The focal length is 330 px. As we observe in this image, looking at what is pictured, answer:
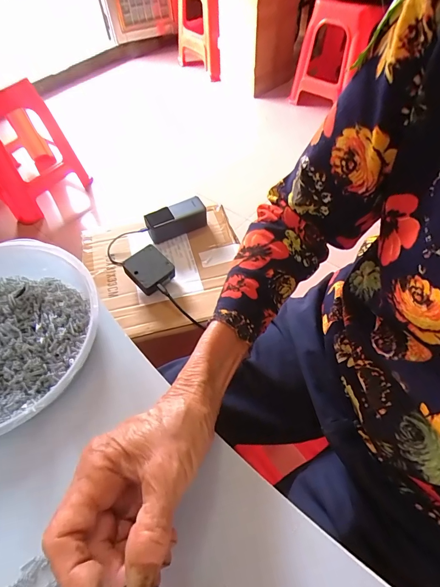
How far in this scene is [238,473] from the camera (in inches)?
9.85

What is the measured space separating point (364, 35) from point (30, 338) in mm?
2011

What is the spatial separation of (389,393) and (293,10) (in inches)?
96.43

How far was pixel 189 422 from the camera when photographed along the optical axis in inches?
8.35

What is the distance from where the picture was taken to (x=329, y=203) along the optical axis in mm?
304

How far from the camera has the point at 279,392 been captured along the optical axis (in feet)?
1.487

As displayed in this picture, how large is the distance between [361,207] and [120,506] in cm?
29.6

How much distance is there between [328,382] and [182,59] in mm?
2657

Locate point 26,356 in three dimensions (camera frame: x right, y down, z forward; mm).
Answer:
(-171, 56, 289)

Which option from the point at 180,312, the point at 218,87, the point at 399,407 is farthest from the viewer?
the point at 218,87

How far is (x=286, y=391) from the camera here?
0.453 m

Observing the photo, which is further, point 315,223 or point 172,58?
point 172,58

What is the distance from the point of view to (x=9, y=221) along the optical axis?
149.6cm

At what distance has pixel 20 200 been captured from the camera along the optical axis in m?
1.440

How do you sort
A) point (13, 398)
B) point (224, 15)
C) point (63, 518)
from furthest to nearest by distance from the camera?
point (224, 15)
point (13, 398)
point (63, 518)

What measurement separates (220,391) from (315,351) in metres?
0.201

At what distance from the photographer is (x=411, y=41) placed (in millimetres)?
205

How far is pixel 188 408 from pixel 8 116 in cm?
173.4

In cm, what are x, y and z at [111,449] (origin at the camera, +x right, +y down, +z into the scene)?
(-6.7, 9.6, 20.2)

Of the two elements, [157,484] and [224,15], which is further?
[224,15]

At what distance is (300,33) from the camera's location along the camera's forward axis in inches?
82.96

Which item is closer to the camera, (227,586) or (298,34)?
(227,586)

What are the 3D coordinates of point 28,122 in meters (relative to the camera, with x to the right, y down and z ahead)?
(-0.858, -0.769, 1.469)
